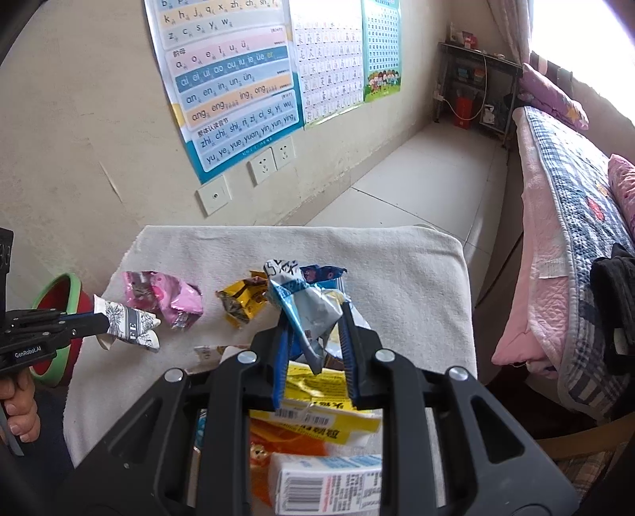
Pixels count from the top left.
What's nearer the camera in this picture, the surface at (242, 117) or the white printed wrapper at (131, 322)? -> The white printed wrapper at (131, 322) is closer to the camera.
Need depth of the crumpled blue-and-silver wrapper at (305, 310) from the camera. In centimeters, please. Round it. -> It's about 11 centimeters away.
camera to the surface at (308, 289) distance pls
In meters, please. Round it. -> 0.11 meters.
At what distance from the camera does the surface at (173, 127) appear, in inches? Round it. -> 17 inches, roughly.
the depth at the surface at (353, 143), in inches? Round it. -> 41 inches or so.
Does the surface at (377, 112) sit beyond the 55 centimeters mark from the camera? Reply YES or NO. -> YES
